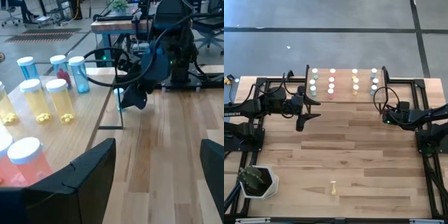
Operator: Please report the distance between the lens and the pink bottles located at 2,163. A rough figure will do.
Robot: approximately 20cm
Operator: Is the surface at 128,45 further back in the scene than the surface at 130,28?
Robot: yes
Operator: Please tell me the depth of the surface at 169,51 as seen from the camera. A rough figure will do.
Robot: approximately 43cm
